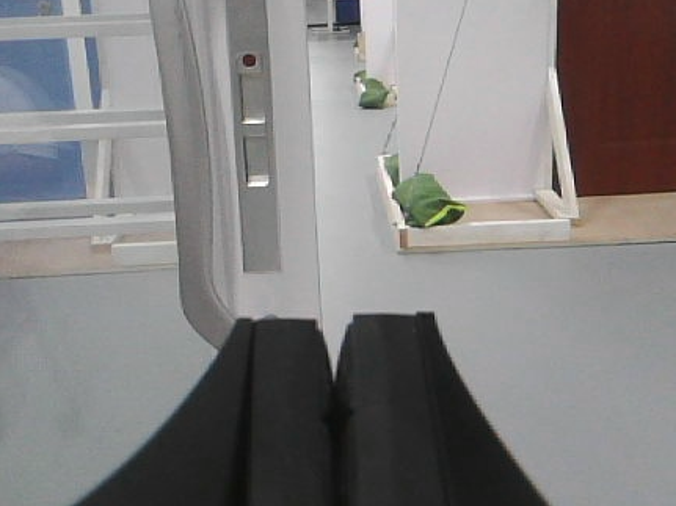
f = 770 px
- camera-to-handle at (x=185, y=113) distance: 471 mm.
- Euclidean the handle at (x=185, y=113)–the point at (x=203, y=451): 405 mm.
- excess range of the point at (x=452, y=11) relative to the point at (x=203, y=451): 2823 mm.
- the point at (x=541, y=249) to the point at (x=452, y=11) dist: 968 mm.
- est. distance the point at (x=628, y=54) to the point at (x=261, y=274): 2817 mm.
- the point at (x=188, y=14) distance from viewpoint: 470 mm.
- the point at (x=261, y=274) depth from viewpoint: 535 mm.
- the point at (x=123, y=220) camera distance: 534 mm.
